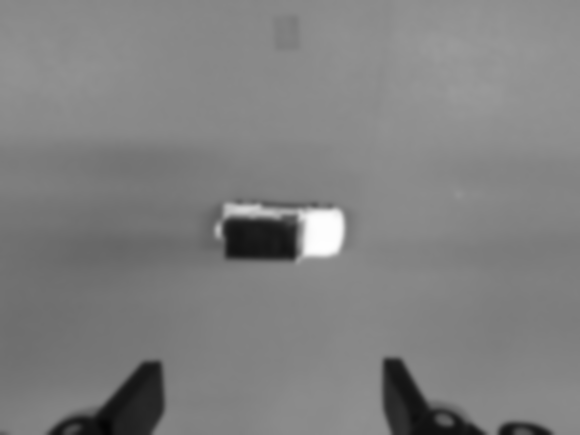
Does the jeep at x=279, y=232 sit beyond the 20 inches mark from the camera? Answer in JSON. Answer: {"estimate": false}
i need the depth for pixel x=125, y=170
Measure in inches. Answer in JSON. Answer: {"estimate_in": 15.2}
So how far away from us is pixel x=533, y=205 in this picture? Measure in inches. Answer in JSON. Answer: {"estimate_in": 16.0}
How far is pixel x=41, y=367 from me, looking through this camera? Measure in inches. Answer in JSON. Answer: {"estimate_in": 17.8}
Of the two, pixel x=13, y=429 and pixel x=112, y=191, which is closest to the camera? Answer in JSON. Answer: {"estimate": "pixel x=112, y=191"}
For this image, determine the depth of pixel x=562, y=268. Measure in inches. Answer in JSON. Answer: {"estimate_in": 16.9}
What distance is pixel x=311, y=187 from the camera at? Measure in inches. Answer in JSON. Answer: {"estimate_in": 15.6}
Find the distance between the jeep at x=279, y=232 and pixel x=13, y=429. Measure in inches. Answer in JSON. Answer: {"estimate_in": 17.5}
